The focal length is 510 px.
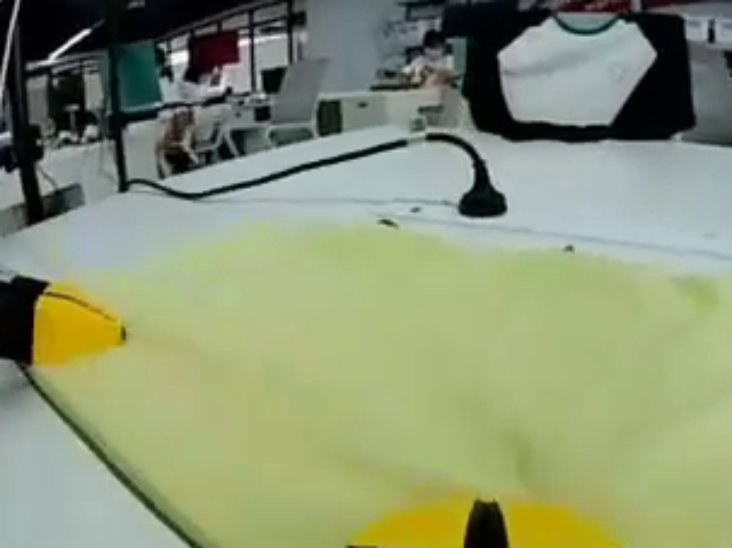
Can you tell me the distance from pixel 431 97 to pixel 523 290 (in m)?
3.78

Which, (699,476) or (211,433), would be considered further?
(211,433)

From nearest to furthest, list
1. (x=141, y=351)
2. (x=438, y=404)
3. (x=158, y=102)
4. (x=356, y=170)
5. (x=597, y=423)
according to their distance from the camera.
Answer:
(x=597, y=423) < (x=438, y=404) < (x=141, y=351) < (x=356, y=170) < (x=158, y=102)

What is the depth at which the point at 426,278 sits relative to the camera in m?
0.24

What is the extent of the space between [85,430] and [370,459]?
111 millimetres

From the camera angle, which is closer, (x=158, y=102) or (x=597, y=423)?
(x=597, y=423)

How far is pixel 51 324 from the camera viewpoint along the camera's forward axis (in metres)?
0.20

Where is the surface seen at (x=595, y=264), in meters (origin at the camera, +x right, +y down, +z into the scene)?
(0.110, -0.005, 0.230)

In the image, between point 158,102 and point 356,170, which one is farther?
point 158,102

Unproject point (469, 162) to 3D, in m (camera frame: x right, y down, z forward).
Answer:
(0.124, -0.136, 0.603)

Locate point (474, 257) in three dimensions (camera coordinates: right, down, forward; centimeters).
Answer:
(5.7, -0.9, 26.5)

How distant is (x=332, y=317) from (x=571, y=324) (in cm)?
10.0

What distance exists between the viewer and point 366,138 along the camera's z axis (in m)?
0.92

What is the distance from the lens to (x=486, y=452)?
13.2 cm

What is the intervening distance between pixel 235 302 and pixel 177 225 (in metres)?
0.23

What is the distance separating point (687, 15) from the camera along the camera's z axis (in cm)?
347.5

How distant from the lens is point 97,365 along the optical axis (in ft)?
0.66

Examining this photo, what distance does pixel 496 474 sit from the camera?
123mm

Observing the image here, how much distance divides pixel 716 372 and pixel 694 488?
0.183 feet

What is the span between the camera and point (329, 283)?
9.93 inches

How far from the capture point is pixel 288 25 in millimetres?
6159

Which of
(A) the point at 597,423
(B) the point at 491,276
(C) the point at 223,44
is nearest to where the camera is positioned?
(A) the point at 597,423

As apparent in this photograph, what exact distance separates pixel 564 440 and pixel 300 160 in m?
0.67
